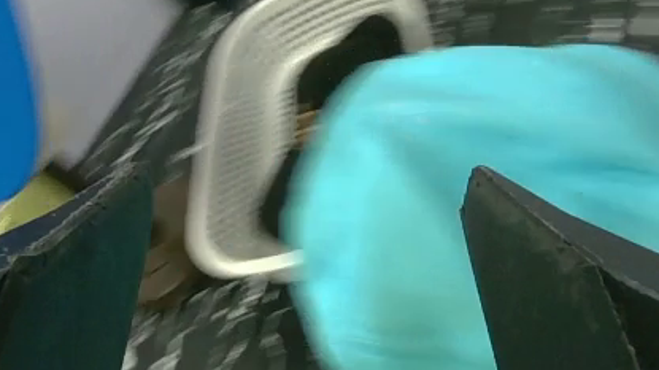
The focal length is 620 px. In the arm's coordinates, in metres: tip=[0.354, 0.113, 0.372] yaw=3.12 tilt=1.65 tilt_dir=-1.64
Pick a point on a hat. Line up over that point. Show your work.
Hat: at (612, 134)
Where the gripper would land: (465, 346)
Error right in the image ≈ 0.071 m
Error up in the image ≈ 0.046 m
Image right, in the arm's axes = (cos(yaw), sin(yaw)) = (cos(3.12), sin(3.12)) = (-1.000, 0.022)
Image up, in the arm's axes = (-sin(yaw), cos(yaw)) = (-0.022, -1.000)
Move = error right × image right + error up × image up = 0.071 × (-1.000, 0.022) + 0.046 × (-0.022, -1.000) = (-0.072, -0.044) m
Goal = tip + move = (0.354, 0.113) + (-0.072, -0.044) = (0.282, 0.069) m
Length of the move = √((-0.072)² + (-0.044)²) = 0.084 m
Lined up before the move (within 0.02 m)? 0.084 ≥ 0.02, so no
